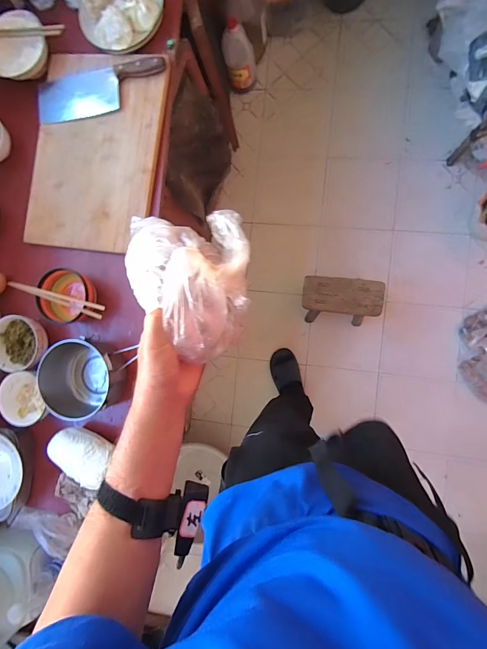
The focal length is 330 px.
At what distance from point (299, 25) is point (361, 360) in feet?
5.047

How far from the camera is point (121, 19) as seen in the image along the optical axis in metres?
0.743

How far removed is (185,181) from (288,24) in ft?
3.368

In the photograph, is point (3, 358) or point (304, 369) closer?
point (3, 358)

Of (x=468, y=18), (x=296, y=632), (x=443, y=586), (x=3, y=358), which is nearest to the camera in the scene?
(x=296, y=632)

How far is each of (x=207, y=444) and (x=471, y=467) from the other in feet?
3.554

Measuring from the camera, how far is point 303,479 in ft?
1.585

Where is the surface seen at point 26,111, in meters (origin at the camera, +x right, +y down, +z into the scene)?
(-0.524, -0.514, 0.798)

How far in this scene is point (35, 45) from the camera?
0.788m

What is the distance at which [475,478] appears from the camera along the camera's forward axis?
1.326 meters

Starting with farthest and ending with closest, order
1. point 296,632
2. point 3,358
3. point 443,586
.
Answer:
1. point 3,358
2. point 443,586
3. point 296,632

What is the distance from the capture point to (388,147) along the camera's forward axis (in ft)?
4.851

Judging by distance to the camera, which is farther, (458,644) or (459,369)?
(459,369)

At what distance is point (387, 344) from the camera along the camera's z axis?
138.4cm

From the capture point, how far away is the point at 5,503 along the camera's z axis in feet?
2.406

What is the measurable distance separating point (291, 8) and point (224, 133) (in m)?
0.826

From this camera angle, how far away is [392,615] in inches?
9.67

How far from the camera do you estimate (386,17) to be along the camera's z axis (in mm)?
1530

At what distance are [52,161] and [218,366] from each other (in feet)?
3.111

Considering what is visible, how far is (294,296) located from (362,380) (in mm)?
460

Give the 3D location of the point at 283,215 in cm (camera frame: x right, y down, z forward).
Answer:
(17.9, -48.9, 147.7)

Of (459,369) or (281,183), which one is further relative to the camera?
(281,183)

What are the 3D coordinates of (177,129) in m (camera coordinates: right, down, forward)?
(-0.179, -0.526, 0.893)
